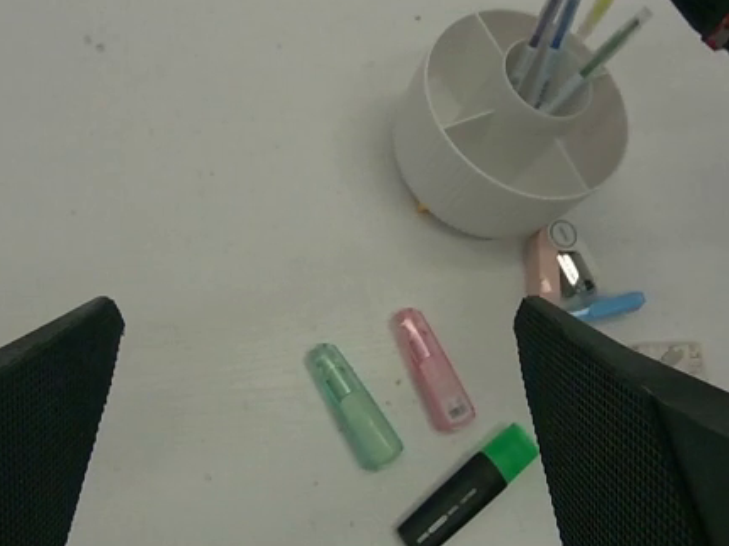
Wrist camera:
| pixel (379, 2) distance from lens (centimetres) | 55.3 |
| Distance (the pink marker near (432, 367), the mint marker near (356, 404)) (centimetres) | 5.8 |
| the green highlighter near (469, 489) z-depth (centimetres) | 41.9 |
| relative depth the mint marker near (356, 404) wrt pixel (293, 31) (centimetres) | -9.9 |
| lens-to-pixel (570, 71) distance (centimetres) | 42.9 |
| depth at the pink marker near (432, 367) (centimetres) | 44.3 |
